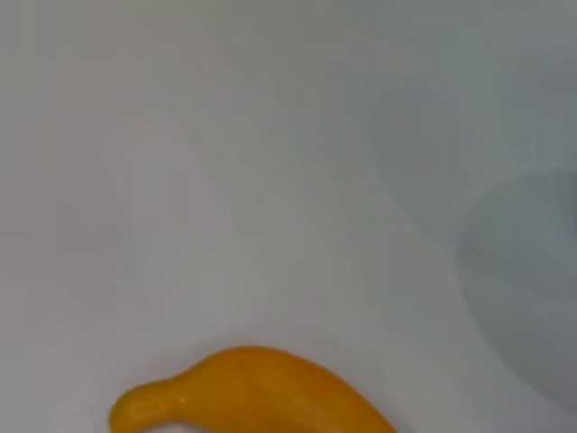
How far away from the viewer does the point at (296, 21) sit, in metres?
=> 0.350 metres
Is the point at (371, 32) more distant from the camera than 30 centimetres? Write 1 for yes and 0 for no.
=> 1
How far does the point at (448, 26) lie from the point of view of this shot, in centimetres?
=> 37.0 centimetres
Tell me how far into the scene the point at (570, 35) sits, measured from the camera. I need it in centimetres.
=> 38.6 centimetres
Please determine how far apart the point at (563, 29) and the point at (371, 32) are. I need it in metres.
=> 0.144 metres
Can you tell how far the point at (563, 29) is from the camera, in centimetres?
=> 38.9 centimetres
